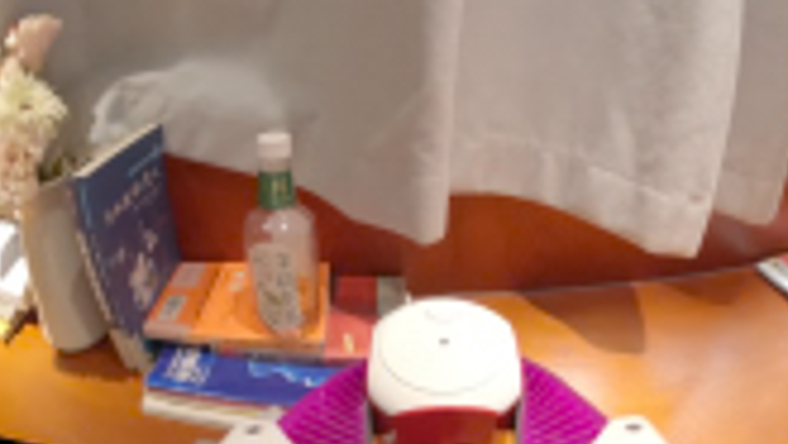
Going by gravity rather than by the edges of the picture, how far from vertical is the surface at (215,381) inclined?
88°

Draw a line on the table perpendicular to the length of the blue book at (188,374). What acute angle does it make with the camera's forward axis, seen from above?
5°

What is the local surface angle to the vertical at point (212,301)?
89°

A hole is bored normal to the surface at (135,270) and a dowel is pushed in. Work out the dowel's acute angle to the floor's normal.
89°

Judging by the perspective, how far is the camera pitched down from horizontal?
28°

